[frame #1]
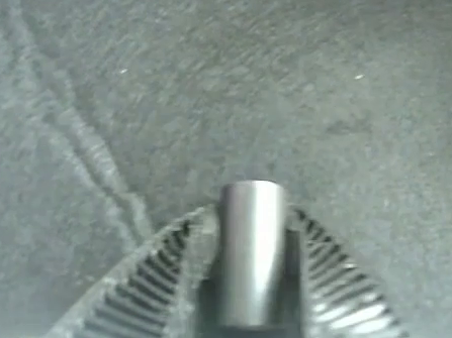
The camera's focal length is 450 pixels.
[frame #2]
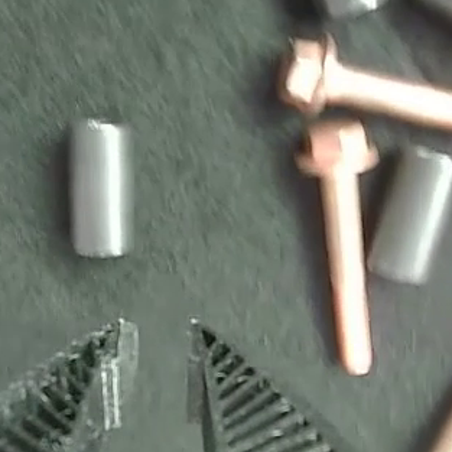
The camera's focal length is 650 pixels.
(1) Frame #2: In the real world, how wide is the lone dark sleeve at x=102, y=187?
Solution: approximately 17 mm
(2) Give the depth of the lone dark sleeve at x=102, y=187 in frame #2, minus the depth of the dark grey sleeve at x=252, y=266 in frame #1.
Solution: 69 mm
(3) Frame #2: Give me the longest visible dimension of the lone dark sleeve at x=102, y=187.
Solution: approximately 37 mm
